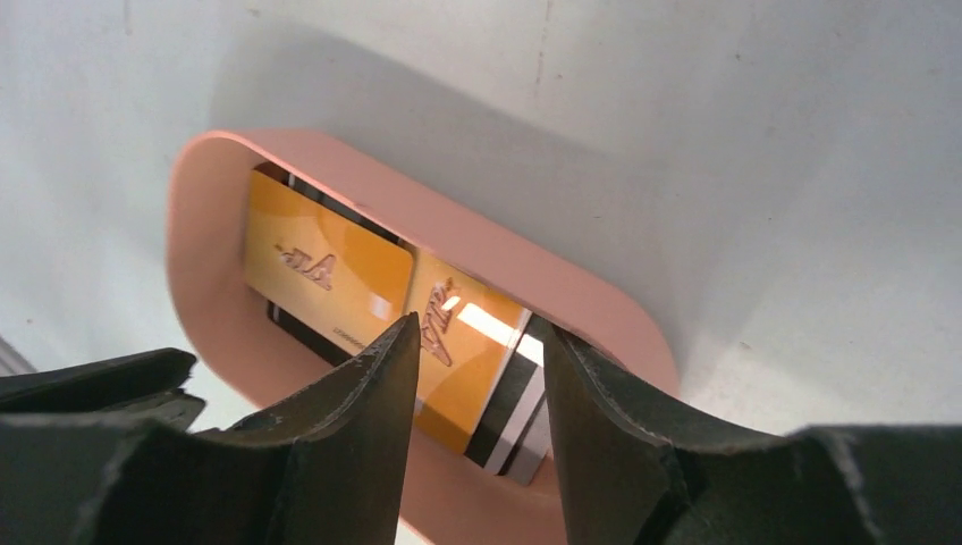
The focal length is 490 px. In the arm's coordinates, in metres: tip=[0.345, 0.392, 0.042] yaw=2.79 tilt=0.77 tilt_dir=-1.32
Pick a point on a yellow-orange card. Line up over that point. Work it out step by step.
Yellow-orange card: at (322, 266)
Where the gripper would land: (501, 313)
Error right in the image ≈ -0.076 m
Error up in the image ≈ 0.007 m
Image right, in the arm's axes = (cos(yaw), sin(yaw)) = (cos(2.79), sin(2.79)) = (-0.939, 0.344)
Image up, in the arm's axes = (-sin(yaw), cos(yaw)) = (-0.344, -0.939)
Move = error right × image right + error up × image up = -0.076 × (-0.939, 0.344) + 0.007 × (-0.344, -0.939) = (0.069, -0.033) m
Target = tip + move = (0.345, 0.392) + (0.069, -0.033) = (0.414, 0.359) m
Distance to move = √(0.069² + (-0.033)²) = 0.076 m
Lined up before moving (within 0.02 m)? 0.076 ≥ 0.02, so no
